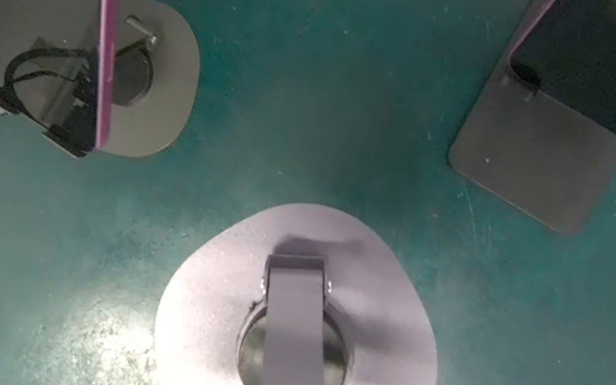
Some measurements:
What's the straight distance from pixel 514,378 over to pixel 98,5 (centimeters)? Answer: 24.6
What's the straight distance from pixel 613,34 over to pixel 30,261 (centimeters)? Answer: 29.9
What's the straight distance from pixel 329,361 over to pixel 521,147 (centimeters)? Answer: 15.5
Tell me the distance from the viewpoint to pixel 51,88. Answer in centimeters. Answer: 21.0
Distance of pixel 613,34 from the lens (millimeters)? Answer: 179
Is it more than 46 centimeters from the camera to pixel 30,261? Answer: No
